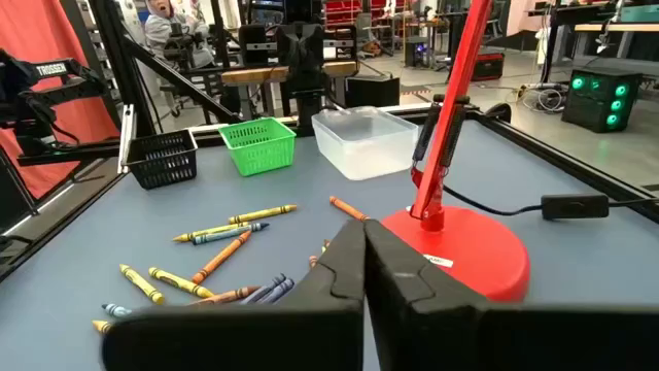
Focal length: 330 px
- Find the distance between the spot at pixel <352, 144> and the camera.
A: 0.31 meters
B: 0.48 meters
- B
- what's the real distance the spot at pixel <577, 26> to the spot at pixel <352, 144>
A: 4.93 meters
B: 3.35 meters
C: 10.69 meters
D: 7.26 meters
- B
- Measure the straight-line distance from the spot at pixel <580, 15> to the spot at pixel <26, 85>.
A: 3.59 meters
B: 2.24 meters
- A
- What is the depth value of the spot at pixel <576, 145>?
A: 0.31 meters
B: 0.61 meters
C: 2.34 meters
D: 1.19 meters
- C
- Distance of the spot at pixel <635, 159> relative to the spot at pixel <576, 145>?
A: 0.49 meters
B: 0.72 meters
C: 0.34 meters
- C
- In this picture, how far from the camera is the spot at pixel <577, 26>?
A: 2.79 meters
B: 1.34 meters
C: 0.65 meters
D: 0.31 meters
- A
- distance from camera to the spot at pixel <26, 85>?
A: 0.24 meters
B: 0.14 meters
C: 0.64 meters
D: 0.39 meters
- C
